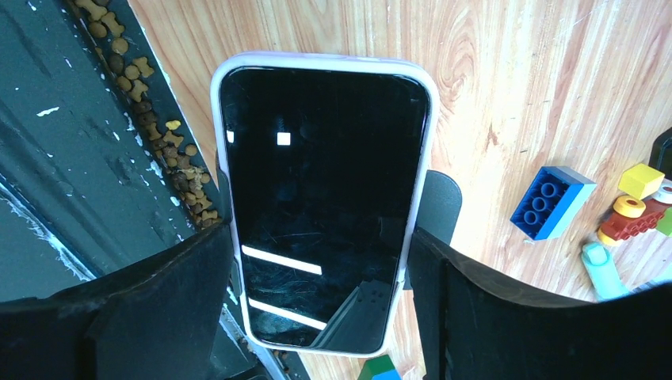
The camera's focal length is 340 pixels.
How about the phone, does it exceed 0.1 metres across? (yes/no)
no
